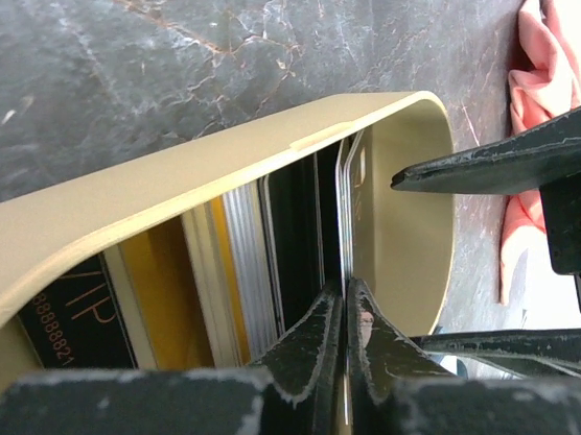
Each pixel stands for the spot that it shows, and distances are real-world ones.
The estimated distance from point (18, 42) to point (131, 54) is 2.4cm.
Along the camera's viewing axis, point (18, 42) is 9.6cm out.
With point (3, 364) set to zero depth, point (131, 54) sits at 2.1cm.
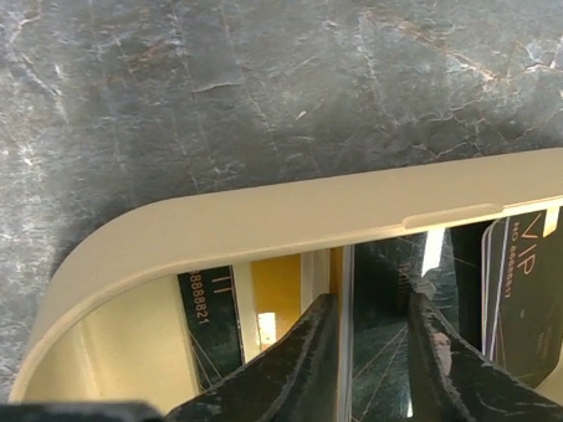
The estimated distance from point (491, 8) to point (399, 173) is 5.4cm.
Along the camera's viewing axis, point (148, 10) is 12.7cm out.
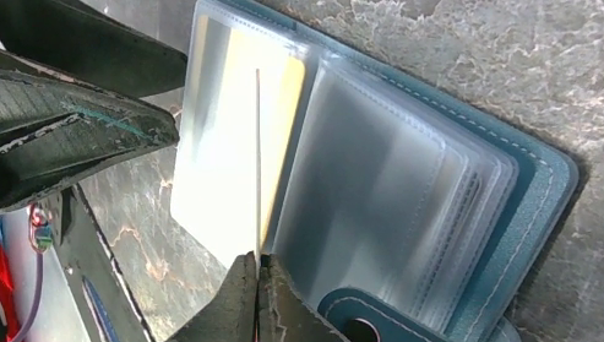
The estimated distance from point (173, 75) to point (283, 10) is 7.4cm.
Along the camera's viewing axis, point (566, 313) is 11.7cm out.
